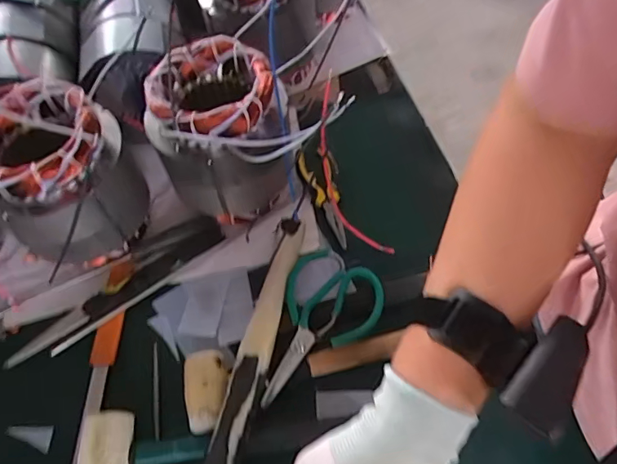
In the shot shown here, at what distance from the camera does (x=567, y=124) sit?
10.22 inches

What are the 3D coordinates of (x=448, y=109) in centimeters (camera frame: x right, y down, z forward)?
(51.1, -44.8, 170.4)

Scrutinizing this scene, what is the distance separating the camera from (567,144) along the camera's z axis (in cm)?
26.6

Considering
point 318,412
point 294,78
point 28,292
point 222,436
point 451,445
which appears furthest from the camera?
point 294,78

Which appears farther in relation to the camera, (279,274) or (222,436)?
(279,274)

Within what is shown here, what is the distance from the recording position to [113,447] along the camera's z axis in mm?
434

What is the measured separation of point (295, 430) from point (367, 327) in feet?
0.421

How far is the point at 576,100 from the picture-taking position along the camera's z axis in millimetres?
250

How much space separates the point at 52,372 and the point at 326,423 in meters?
0.342

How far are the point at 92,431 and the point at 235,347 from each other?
0.156 metres

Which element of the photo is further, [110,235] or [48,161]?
[110,235]

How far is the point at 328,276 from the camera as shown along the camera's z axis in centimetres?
54.8

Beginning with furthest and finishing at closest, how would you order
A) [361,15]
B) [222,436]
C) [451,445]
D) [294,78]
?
[361,15]
[294,78]
[222,436]
[451,445]

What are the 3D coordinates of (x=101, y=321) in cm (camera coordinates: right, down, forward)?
(-23.3, 10.1, 52.5)

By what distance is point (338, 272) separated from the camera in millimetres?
542

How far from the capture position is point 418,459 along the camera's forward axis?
26.9 cm

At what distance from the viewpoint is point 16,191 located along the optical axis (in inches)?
17.38

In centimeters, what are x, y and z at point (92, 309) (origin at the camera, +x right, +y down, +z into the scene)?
(-24.4, 8.7, 52.7)

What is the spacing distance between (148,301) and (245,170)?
192 mm

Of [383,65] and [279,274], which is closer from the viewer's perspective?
[279,274]

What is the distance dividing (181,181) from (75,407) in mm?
312

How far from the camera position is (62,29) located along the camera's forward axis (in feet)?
2.120

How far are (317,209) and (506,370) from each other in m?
0.364
